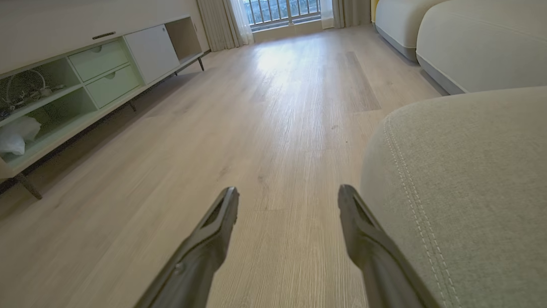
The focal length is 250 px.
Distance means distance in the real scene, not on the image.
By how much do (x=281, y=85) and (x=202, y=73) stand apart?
1.113 m

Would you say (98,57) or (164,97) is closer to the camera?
(98,57)

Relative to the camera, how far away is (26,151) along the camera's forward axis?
1.087 m

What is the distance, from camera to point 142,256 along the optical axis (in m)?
0.700

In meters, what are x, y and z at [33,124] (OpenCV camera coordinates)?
(-1.089, -0.135, 1.147)

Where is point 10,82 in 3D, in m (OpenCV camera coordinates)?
(-1.200, -0.326, 1.135)

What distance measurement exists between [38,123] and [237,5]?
2.651 meters

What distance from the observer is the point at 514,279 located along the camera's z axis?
13.6 centimetres

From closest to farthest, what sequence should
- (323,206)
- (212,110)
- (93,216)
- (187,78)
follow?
1. (323,206)
2. (93,216)
3. (212,110)
4. (187,78)

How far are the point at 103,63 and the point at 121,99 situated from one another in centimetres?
21.0

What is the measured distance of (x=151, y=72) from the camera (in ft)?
5.658

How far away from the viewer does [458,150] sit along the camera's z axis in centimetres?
23.7

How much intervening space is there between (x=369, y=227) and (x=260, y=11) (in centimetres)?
363.8

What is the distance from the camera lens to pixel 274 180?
0.847 meters

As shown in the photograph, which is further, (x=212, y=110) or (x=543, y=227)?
(x=212, y=110)

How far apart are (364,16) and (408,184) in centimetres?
327.8

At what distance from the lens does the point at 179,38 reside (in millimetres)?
2153

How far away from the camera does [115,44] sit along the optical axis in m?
1.477

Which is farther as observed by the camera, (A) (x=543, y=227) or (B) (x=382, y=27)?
(B) (x=382, y=27)

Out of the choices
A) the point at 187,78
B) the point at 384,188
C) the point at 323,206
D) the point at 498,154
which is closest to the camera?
the point at 498,154

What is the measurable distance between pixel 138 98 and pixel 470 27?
2.264m

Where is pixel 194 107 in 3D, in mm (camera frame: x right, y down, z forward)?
(-521, -308, 1672)

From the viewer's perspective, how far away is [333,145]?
939 mm
